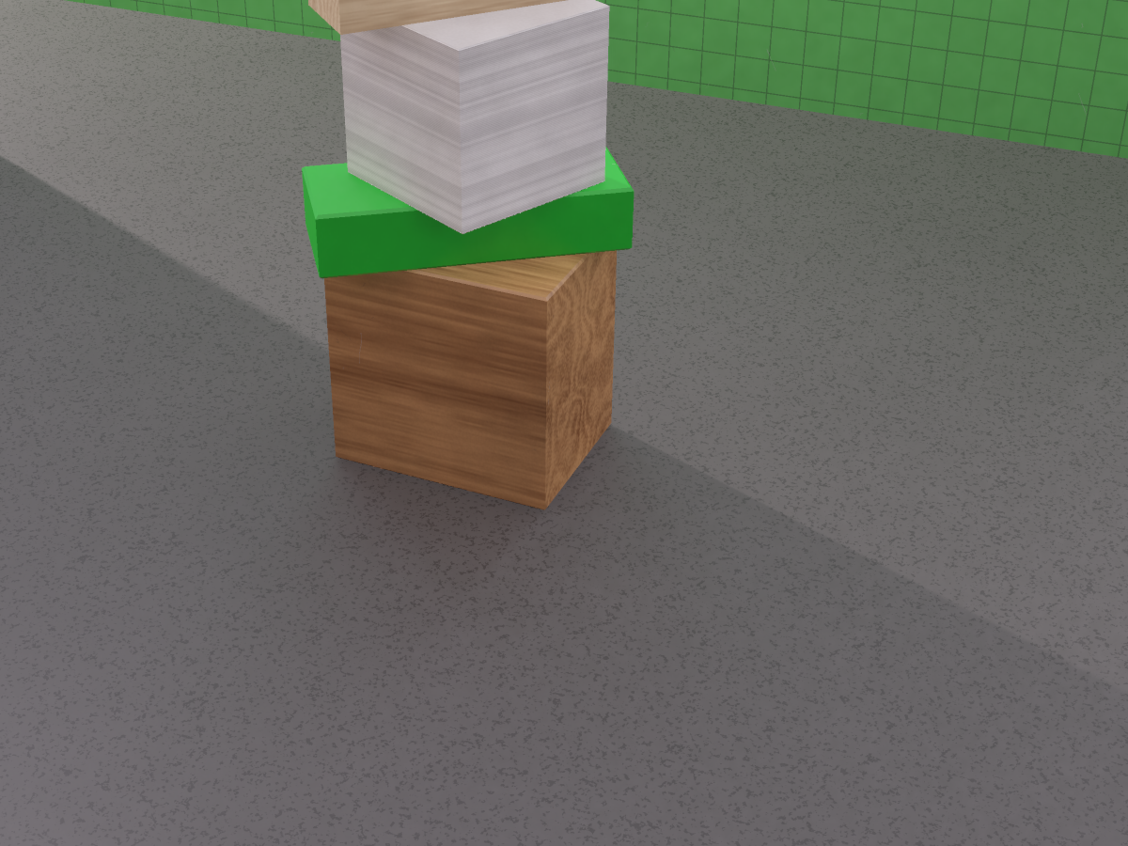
Q1. Is it the surface at column 1034, row 383 or the cube near column 480, row 109 that's closer to the camera?
A1. the cube near column 480, row 109

Q2. Quick one: depth of the block near column 476, row 371?
A2. about 0.614 meters

Q3. Estimate the true distance between the surface at column 1034, row 383 and the block near column 476, row 371.
A3. about 0.236 meters

Q4. How far does the surface at column 548, row 108 lie from the point of view of this shot?
A4. about 0.577 meters

Q5. Give me the depth of the surface at column 509, row 141.
A5. about 0.571 meters

Q6. Looking at this photo, what's the depth of the surface at column 979, row 697?
A6. about 0.552 meters

Q7. The surface at column 426, row 149 and the cube near column 480, row 109: distance?
A7. about 0.026 meters

